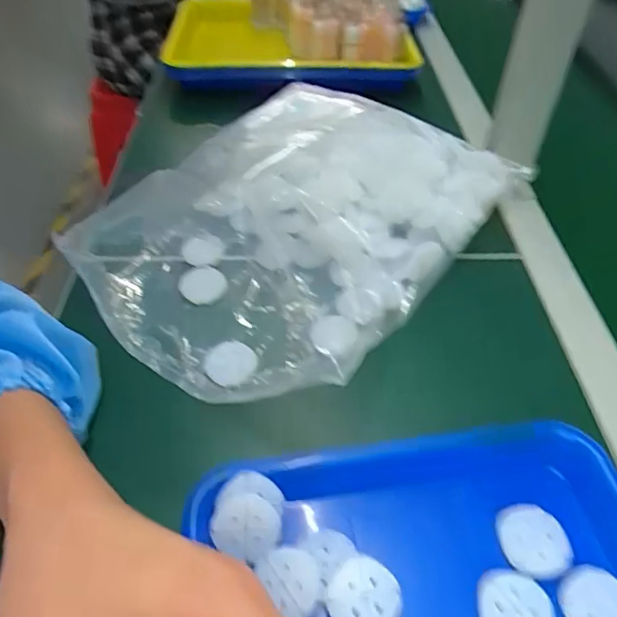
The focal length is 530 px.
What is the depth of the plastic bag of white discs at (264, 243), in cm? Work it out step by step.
Opposite edges: (128, 354), (455, 135)
Real span ≈ 35.2 cm
Span in pixels = √((455 - 128)² + (354 - 135)²) = 394 px
Depth = focal length · real span / span in pixels = 530 · 35.2 / 394 = 47.4 cm
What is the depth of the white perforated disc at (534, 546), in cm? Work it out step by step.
Opposite edges: (499, 541), (569, 541)
Real span ≈ 3.9 cm
Span in pixels = 569 - 499 = 70 px
Depth = focal length · real span / span in pixels = 530 · 3.9 / 70 = 29.5 cm
